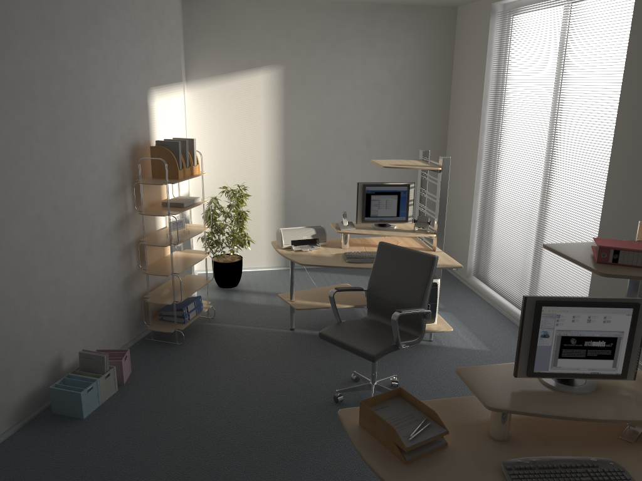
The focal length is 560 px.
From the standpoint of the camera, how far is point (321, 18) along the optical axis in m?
5.97

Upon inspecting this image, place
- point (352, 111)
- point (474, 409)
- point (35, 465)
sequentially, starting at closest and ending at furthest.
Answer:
point (474, 409) → point (35, 465) → point (352, 111)

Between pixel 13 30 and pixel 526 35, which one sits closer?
pixel 13 30

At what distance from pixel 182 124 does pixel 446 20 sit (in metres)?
3.21

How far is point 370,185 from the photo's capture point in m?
4.89

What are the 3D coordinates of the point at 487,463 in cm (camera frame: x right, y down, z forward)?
(65, 87, 217)

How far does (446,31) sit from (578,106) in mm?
2394

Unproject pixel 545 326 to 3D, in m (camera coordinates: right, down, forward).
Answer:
(0.94, 0.36, 2.33)

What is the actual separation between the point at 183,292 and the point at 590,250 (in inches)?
134

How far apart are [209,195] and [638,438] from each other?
4880mm

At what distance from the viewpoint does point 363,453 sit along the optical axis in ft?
7.27

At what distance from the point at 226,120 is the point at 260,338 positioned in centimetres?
254

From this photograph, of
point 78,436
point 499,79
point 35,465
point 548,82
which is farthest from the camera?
point 499,79

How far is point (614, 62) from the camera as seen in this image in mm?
3934

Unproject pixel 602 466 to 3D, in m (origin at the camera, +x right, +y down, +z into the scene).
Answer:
(1.08, 0.87, 2.13)

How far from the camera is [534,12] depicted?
5.09 meters

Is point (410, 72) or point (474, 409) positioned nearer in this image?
point (474, 409)

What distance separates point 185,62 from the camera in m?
5.83

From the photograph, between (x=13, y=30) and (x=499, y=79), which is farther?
(x=499, y=79)

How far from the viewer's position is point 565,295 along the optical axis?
461 centimetres

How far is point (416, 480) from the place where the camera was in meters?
2.07

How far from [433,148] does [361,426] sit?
15.7 ft

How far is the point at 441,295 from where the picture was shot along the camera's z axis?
589cm
